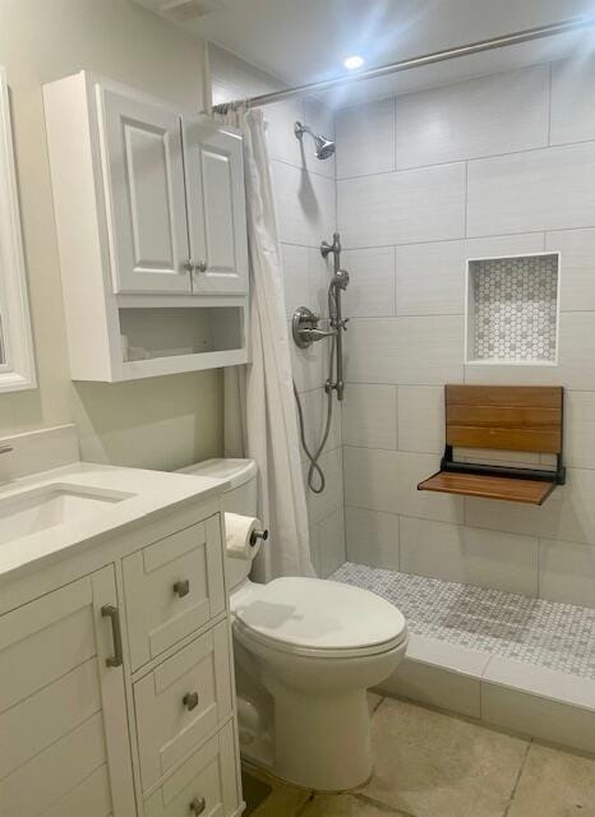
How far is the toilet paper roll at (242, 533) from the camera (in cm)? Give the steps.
Endpoints: (242, 515), (242, 559)
Physical size: about 11.7 cm
Apparent size = 559 - 515 = 44 px
Focal length: about 610 px
Depth = focal length * physical size / apparent size = 610 * 11.7 / 44 = 162.2 cm
